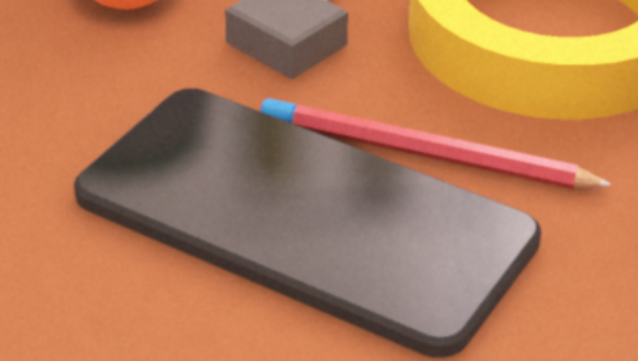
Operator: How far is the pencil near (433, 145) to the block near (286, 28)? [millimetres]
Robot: approximately 75 millimetres
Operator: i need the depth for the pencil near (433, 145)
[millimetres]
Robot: approximately 558 millimetres
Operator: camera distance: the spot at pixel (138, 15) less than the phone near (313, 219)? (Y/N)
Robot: N
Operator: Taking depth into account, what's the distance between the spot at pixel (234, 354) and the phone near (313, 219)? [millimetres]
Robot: approximately 58 millimetres
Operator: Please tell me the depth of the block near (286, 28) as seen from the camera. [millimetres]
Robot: approximately 593 millimetres
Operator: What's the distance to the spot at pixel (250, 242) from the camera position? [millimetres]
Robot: approximately 517 millimetres
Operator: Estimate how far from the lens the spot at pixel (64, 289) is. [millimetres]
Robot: approximately 512 millimetres
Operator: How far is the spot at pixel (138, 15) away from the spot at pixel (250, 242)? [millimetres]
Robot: approximately 148 millimetres
